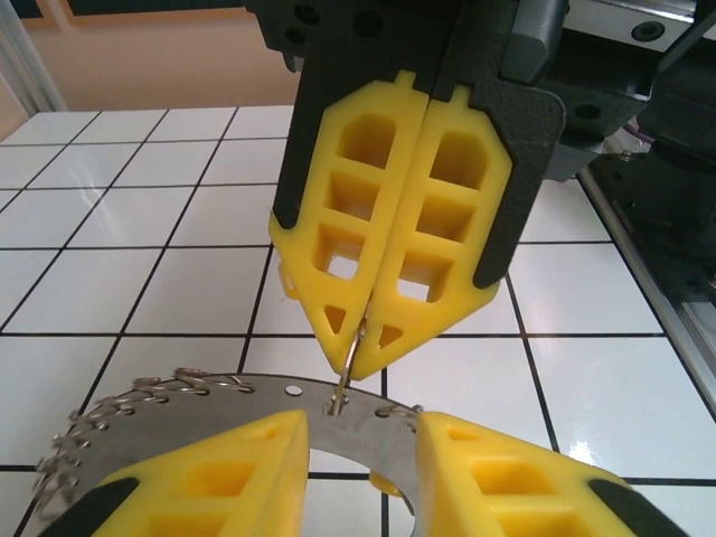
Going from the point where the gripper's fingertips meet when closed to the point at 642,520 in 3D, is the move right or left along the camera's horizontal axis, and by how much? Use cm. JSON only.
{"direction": "right", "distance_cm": 3.5}

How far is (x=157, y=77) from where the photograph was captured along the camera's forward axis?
2.124 feet

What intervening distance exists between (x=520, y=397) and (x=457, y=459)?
23.5cm

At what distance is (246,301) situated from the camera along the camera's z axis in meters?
0.35

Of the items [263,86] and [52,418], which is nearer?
[52,418]

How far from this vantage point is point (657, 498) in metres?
0.24

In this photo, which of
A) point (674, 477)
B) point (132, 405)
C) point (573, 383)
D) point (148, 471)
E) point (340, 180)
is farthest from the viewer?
point (573, 383)

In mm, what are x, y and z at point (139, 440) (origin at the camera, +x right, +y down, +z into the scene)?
(-60, 47, 122)

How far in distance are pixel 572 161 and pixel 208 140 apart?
1.653 feet

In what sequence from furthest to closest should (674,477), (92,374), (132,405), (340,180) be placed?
(92,374) > (674,477) > (132,405) > (340,180)

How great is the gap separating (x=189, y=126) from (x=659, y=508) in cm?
60.2

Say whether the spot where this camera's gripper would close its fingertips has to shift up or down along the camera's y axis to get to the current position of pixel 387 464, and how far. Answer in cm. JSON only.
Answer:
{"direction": "down", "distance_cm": 1.9}

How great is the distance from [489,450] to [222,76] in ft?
2.25

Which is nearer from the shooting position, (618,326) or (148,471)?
(148,471)

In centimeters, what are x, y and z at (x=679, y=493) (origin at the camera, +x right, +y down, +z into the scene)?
(17.5, 12.1, 23.7)

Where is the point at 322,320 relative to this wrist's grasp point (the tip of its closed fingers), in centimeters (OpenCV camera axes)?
(-0.9, -2.3, 0.3)

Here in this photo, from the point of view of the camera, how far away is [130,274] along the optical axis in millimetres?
383

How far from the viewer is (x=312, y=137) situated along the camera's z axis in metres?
0.09

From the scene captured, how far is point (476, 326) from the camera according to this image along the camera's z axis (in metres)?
0.32

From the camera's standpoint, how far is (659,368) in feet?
0.95

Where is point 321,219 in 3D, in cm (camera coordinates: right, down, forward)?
(-0.7, -1.1, 9.2)

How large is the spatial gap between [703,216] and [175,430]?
42.5 cm

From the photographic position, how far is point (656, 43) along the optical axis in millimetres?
95

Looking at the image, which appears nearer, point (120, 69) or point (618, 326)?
point (618, 326)

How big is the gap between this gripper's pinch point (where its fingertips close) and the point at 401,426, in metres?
0.03

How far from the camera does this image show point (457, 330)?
32.3 cm

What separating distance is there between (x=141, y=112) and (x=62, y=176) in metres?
0.17
